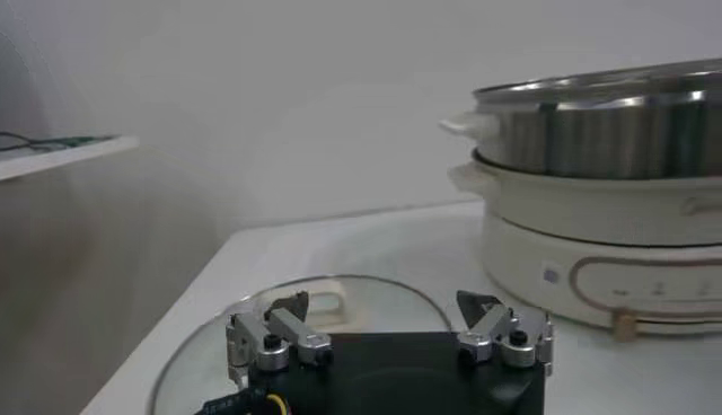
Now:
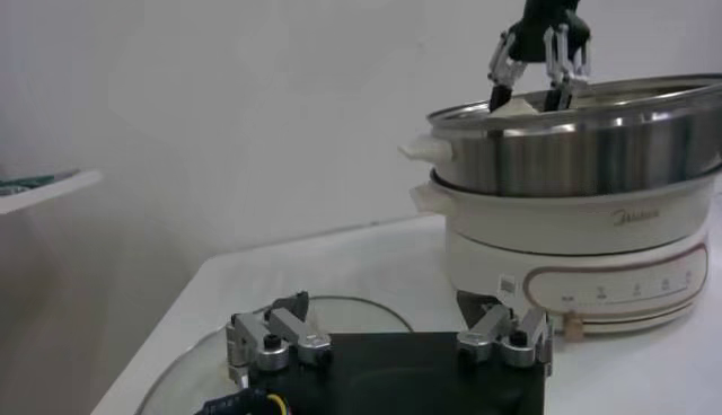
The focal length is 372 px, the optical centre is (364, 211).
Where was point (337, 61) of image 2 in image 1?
[378, 36]
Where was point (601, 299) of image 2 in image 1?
[660, 296]
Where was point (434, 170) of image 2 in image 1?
[477, 150]
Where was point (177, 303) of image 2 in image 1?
[205, 273]
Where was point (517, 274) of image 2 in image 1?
[563, 263]
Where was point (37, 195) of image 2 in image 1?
[77, 154]
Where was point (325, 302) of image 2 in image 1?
[353, 282]
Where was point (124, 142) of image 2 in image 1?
[162, 112]
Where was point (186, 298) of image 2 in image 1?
[214, 269]
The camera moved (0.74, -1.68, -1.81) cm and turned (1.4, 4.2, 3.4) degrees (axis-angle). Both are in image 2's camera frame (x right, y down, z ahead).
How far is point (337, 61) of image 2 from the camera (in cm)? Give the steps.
Same point in image 1: (378, 36)
Lens distortion: small
Without the rotation = (378, 36) rotated by (-1.4, -4.2, -3.4) degrees = (341, 47)
Disparity in y = 47 - 61 = -14 px
Pixels from centre = 47 - 211 = -164 px
Depth = (focal length * move down - pixels from centre * move ahead) / disparity = (372 * (-1.68) - (-164) * (-1.81)) / (-14) = (-624.96 - 296.84) / (-14) = -921.8 / (-14) = 65.8 cm
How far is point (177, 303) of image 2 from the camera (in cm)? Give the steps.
Same point in image 1: (205, 273)
Lens distortion: small
Without the rotation = (205, 273) rotated by (-1.4, -4.2, -3.4) degrees = (175, 295)
Disparity in y = 295 - 303 = -8 px, too small to triangulate
Depth: about 56.6 cm
